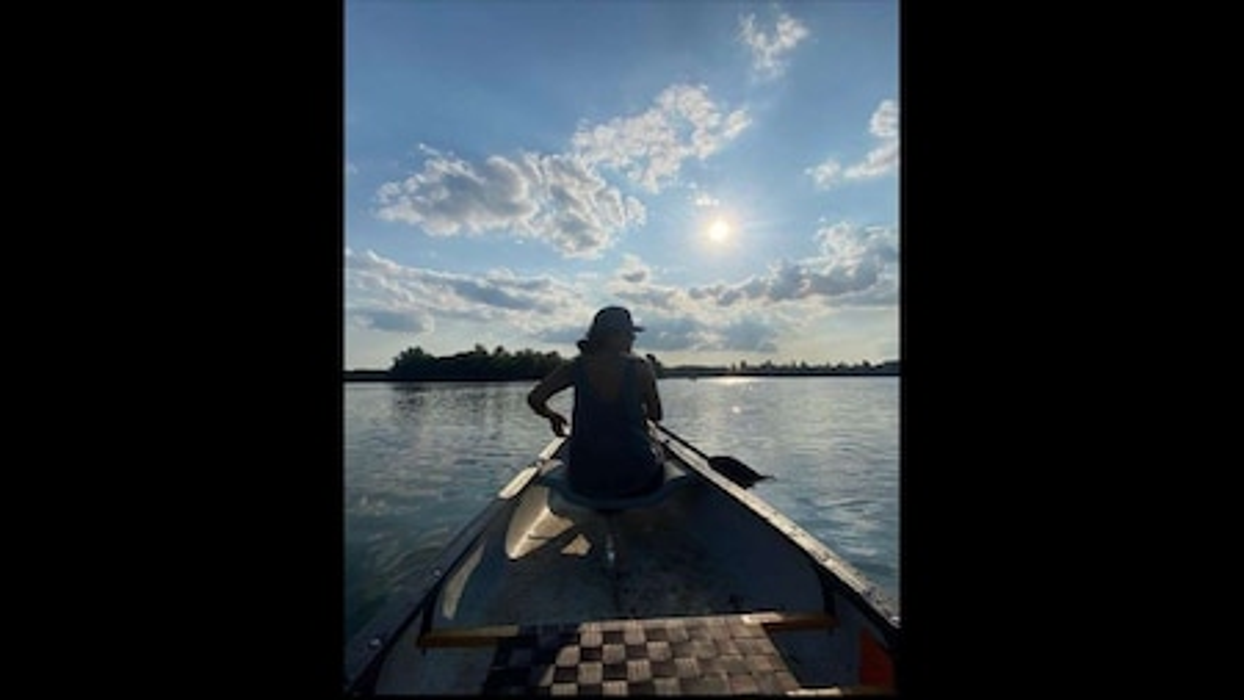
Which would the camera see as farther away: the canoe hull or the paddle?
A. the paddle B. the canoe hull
A. the paddle
